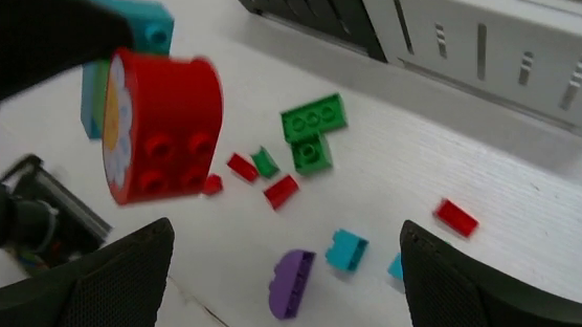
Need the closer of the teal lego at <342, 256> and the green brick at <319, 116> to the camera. teal lego
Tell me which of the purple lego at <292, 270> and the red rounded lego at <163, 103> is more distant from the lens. purple lego
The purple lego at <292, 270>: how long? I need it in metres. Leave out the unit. 0.061
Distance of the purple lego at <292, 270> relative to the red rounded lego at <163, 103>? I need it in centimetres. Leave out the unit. 24.3
